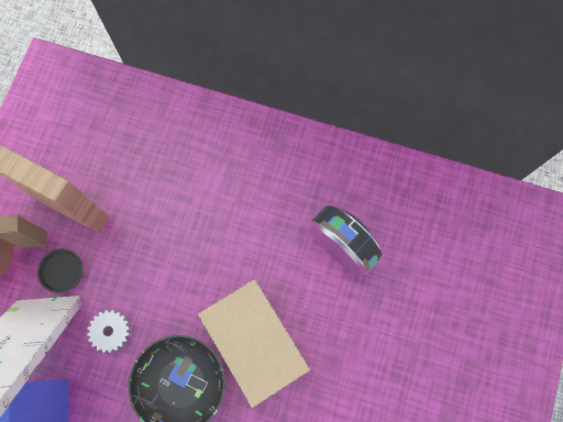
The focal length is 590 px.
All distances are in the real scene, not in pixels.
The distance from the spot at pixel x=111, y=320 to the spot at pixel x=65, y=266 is 8.9 cm.
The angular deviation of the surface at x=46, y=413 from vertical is 0°.
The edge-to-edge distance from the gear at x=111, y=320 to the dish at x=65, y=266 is 4.3 cm.
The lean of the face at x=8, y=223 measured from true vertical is 90°.
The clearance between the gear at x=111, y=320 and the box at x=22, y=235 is 10.7 cm.
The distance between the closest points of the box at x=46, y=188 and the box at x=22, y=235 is 2.7 cm.
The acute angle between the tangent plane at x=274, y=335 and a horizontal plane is 0°.
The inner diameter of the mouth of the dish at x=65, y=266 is 4.8 cm.
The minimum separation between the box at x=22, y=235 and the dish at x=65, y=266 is 1.1 cm.
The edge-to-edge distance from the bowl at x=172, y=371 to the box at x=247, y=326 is 0.5 cm.
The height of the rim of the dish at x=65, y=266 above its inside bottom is 0.8 cm.
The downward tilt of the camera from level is 76°.
